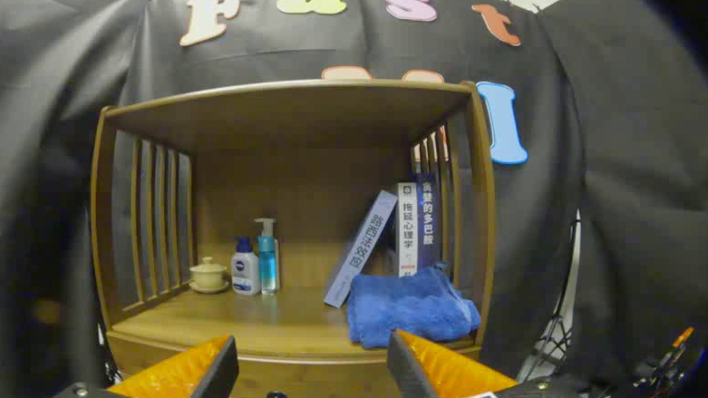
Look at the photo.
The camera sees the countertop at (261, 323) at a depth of 16.4 inches.
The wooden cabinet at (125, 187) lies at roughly 25.7 inches from the camera.
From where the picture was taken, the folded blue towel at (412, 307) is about 13.8 inches away.
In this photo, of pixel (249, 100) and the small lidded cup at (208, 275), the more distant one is the small lidded cup at (208, 275).
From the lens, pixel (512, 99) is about 32.7 inches away.
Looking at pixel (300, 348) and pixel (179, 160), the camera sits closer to pixel (300, 348).
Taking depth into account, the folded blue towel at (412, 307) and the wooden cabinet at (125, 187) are 31.4 inches apart.
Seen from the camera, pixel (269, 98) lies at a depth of 15.2 inches.
